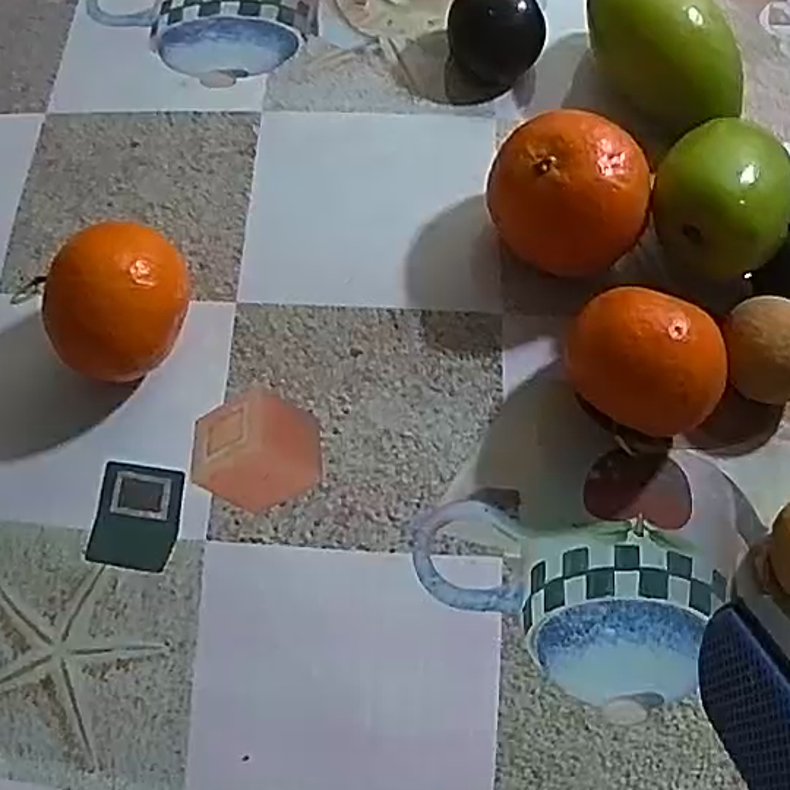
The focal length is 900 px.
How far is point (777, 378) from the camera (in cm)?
19.5
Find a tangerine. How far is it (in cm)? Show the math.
Position in the image: (122, 283)
Opposite edges: (89, 376), (139, 225)
Size in pixels = sqrt((139 - 89)**2 + (376 - 225)**2) = 159 px
Real size ~ 3.7 cm
Distance = focal length * real size / size in pixels = 900 * 3.7 / 159 = 20.9 cm
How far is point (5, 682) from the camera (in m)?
0.190
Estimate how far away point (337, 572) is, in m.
0.197
